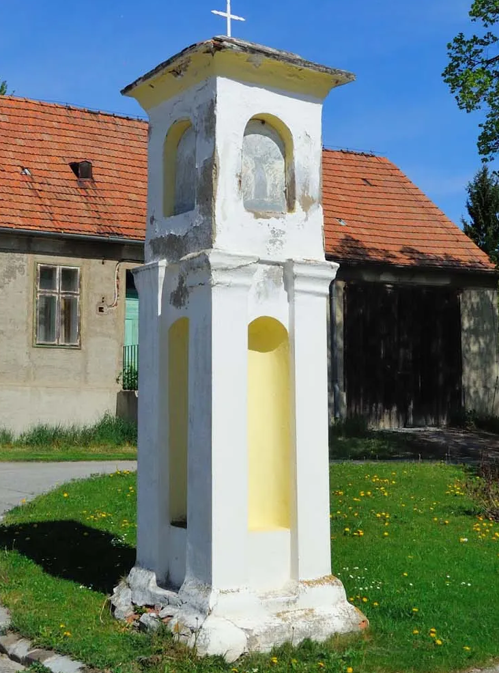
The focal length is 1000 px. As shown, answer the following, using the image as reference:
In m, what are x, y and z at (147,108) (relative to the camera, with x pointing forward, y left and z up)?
(8.14, 0.83, 1.87)

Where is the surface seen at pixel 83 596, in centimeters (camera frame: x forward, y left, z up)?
(808, 133, -208)

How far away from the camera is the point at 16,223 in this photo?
68.8ft

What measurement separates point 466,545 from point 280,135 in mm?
5131

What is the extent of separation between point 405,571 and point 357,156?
2220cm

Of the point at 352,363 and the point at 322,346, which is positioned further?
the point at 352,363

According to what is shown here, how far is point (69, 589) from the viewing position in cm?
832

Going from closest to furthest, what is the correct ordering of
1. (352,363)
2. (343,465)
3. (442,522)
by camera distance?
(442,522)
(343,465)
(352,363)

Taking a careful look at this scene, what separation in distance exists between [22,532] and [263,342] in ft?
13.6

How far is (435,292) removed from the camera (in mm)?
26244

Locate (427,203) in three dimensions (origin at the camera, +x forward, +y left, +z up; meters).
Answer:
(29.15, -5.16, 3.88)

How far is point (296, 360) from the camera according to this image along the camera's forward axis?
7.49 m

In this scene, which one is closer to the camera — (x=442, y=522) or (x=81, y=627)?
(x=81, y=627)

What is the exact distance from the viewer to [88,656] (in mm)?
6730

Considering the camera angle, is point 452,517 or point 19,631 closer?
point 19,631

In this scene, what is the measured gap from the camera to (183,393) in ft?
25.8

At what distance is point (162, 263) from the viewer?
7641 millimetres

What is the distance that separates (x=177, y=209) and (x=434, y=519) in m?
5.87

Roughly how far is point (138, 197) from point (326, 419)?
17101 millimetres

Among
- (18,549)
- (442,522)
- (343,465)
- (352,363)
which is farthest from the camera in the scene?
(352,363)

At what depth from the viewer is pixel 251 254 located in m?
7.29

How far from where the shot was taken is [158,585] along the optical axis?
7.52m

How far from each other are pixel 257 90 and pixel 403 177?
921 inches
